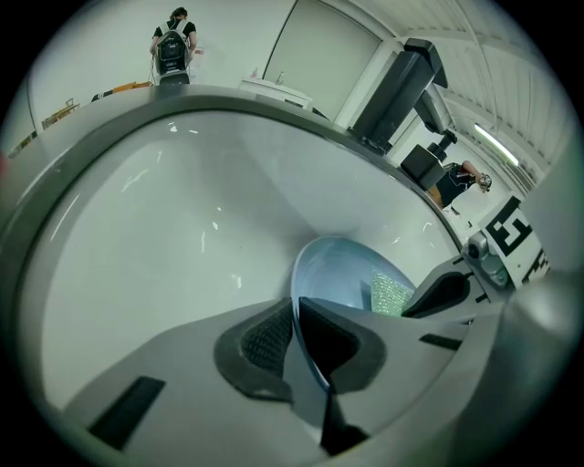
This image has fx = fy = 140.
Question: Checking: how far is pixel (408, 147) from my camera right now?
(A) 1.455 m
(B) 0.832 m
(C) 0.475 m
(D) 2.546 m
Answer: D

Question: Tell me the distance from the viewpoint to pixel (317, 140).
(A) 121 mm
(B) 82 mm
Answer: A

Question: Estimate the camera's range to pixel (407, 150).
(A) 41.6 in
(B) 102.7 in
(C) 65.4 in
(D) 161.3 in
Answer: B

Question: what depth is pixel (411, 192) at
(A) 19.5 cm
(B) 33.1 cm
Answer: A

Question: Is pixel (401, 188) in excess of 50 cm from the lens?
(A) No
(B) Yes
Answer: A

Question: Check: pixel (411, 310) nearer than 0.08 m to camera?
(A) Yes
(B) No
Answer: B

